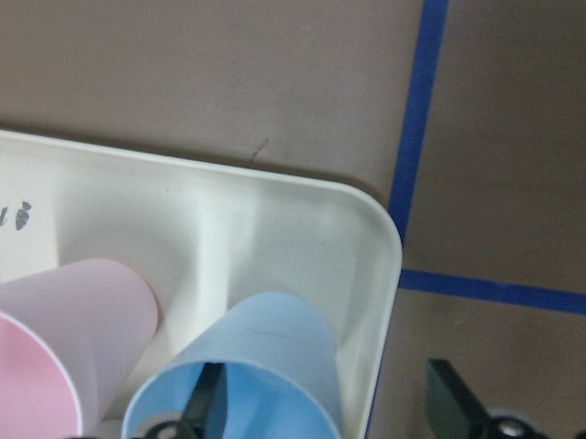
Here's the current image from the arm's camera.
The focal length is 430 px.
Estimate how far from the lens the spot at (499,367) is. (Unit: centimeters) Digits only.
20.8
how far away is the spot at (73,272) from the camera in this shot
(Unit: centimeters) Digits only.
18.8
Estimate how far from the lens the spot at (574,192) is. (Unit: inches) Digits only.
7.3
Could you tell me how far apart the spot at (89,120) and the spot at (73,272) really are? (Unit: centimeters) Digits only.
7.6
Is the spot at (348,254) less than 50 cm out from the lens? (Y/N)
Y
